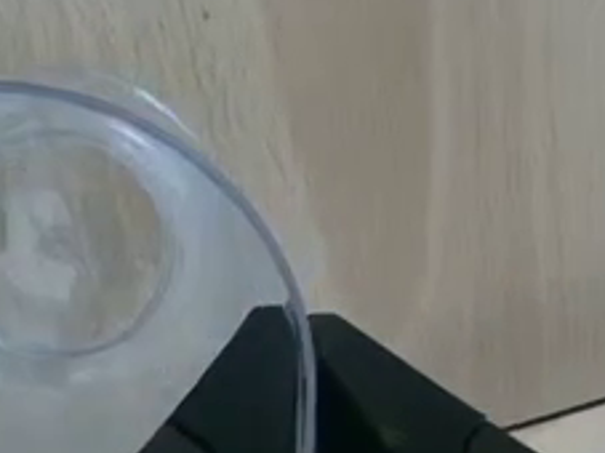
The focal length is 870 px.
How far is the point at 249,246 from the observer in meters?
0.158

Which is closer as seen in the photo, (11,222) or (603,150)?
(11,222)

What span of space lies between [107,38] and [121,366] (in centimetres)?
6.2

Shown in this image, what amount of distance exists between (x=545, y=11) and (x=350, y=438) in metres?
0.117

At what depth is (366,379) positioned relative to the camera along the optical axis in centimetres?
8.8

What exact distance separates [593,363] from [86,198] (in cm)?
11.6

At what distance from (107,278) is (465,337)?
79 millimetres

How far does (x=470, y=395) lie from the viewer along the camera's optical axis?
19.3 cm

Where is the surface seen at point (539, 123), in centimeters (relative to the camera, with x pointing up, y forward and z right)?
(2.1, 18.1, 4.8)

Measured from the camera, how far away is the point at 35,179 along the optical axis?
147 mm

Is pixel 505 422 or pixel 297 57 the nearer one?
pixel 297 57

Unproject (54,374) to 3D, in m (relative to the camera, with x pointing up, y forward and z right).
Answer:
(-0.026, 0.154, -0.045)

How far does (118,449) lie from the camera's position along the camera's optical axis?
5.98 inches

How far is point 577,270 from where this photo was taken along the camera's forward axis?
0.624 ft

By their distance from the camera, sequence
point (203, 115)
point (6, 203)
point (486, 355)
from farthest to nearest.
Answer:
point (486, 355), point (203, 115), point (6, 203)

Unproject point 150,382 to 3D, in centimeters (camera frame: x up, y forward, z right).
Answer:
(-2.8, 15.5, -2.7)

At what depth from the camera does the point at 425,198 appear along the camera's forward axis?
181mm

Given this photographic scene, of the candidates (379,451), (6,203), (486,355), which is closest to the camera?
(379,451)

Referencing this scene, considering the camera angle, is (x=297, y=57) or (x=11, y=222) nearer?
(x=11, y=222)

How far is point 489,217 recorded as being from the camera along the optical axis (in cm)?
18.4

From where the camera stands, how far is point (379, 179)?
0.179 meters

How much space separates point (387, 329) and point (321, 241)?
0.080 feet

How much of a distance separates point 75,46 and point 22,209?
0.035 m
